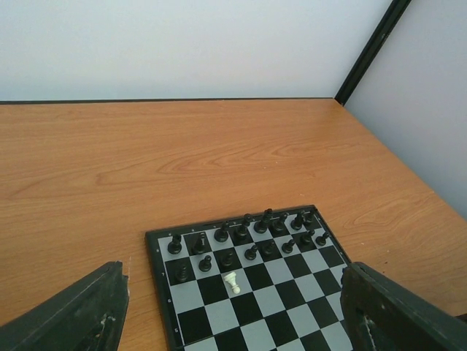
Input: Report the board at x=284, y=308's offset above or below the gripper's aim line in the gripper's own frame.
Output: 8.6 inches down
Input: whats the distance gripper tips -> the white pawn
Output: Approx. 10.4 inches
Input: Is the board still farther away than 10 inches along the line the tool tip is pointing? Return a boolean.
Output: False
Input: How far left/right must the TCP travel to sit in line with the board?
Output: 2.4 inches right
